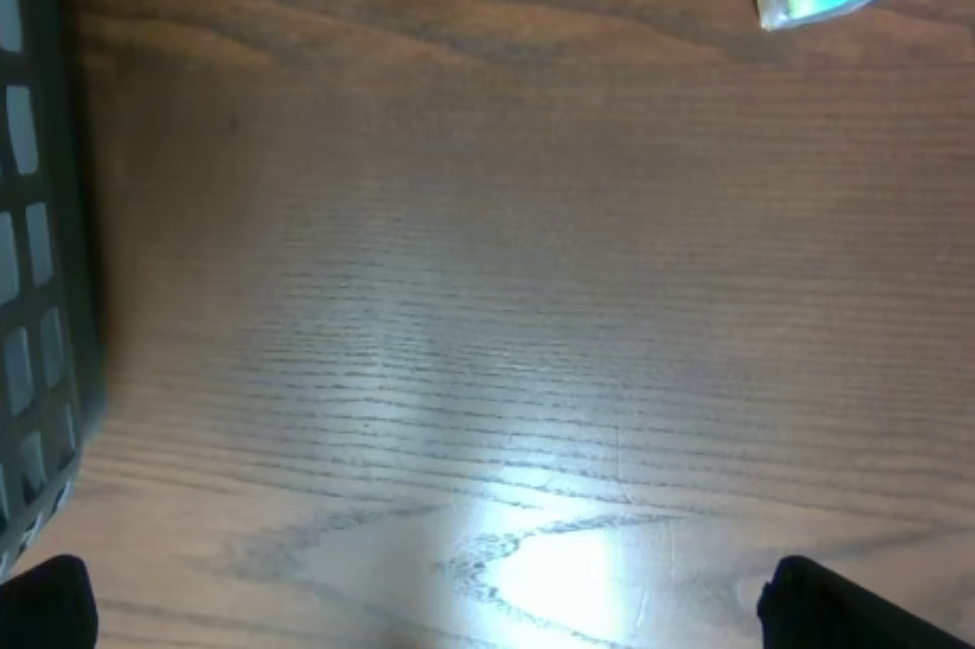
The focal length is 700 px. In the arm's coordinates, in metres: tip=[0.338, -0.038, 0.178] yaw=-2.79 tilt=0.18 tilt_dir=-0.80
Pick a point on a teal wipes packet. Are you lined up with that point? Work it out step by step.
Teal wipes packet: pixel (803, 7)
Where the gripper would land: (454, 302)
Gap right in the image ≈ 0.103 m
Gap up in the image ≈ 0.101 m
Image right, in the arm's axes = (cos(yaw), sin(yaw)) = (cos(-2.79), sin(-2.79)) = (-0.939, -0.344)
Image up, in the arm's axes = (-sin(yaw), cos(yaw)) = (0.344, -0.939)
Move = gap right * image right + gap up * image up = 0.103 * (-0.939, -0.344) + 0.101 * (0.344, -0.939) = (-0.062, -0.130) m
Target = tip + move = (0.338, -0.038) + (-0.062, -0.130) = (0.276, -0.168) m
Distance to move = sqrt((-0.062)^2 + (-0.130)^2) = 0.144 m
Lined up (within 0.02 m)? 0.144 >= 0.02, so no
